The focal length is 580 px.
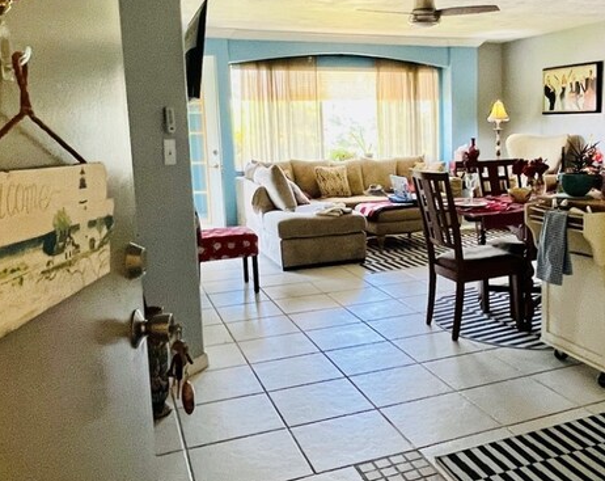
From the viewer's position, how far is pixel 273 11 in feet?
19.9

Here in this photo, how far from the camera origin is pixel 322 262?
5374mm

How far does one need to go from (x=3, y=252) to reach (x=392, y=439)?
2.04 meters

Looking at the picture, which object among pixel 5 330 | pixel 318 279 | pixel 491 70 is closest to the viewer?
pixel 5 330

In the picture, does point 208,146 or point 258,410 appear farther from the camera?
point 208,146

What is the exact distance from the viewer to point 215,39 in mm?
7052

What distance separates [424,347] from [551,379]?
2.33 ft

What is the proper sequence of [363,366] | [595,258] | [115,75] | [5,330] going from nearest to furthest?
[5,330]
[115,75]
[595,258]
[363,366]

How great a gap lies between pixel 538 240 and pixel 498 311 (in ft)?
3.68

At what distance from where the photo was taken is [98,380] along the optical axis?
87cm

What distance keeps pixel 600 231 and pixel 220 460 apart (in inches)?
74.4

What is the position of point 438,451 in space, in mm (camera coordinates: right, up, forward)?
(525, -816, 2249)

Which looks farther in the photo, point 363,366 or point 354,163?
point 354,163

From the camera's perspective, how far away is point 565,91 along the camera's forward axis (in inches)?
305

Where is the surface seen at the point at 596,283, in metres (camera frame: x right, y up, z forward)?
(1.37, -0.20, 2.69)

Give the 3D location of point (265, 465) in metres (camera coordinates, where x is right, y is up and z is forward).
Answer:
(-0.14, -0.85, 2.19)

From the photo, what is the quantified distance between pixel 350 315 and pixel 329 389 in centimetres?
118

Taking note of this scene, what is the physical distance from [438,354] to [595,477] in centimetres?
122

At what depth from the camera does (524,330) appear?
3.52m

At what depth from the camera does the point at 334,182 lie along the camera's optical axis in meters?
6.92

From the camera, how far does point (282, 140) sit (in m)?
7.85

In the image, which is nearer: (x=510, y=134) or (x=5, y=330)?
(x=5, y=330)

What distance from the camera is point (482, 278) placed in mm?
3426
